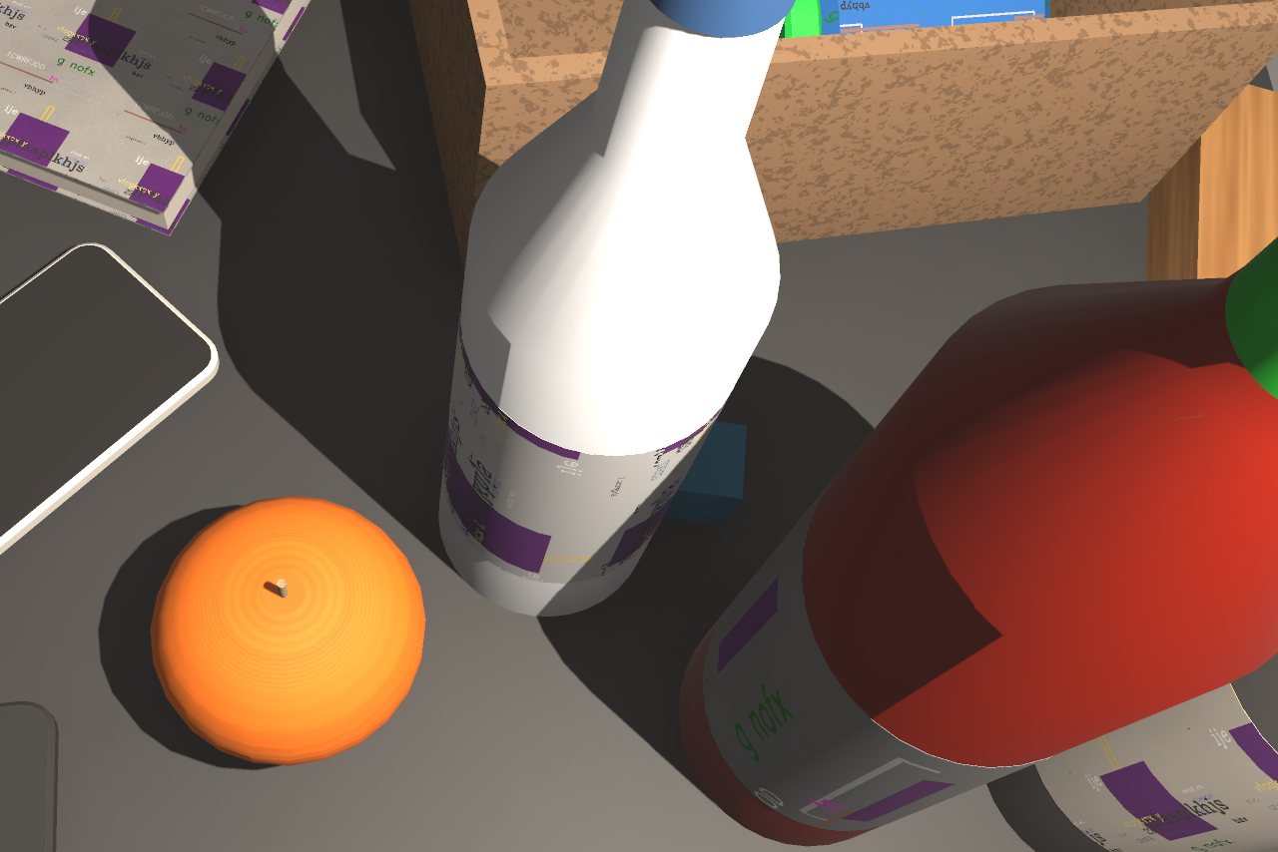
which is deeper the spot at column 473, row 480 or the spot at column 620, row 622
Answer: The spot at column 620, row 622
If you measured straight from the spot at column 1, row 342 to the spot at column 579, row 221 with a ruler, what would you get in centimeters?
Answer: About 28.5 centimeters
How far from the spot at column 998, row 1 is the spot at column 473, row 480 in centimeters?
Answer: About 29.0 centimeters
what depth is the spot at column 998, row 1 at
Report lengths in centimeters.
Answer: About 53.1 centimeters
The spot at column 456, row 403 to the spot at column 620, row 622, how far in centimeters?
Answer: About 13.5 centimeters
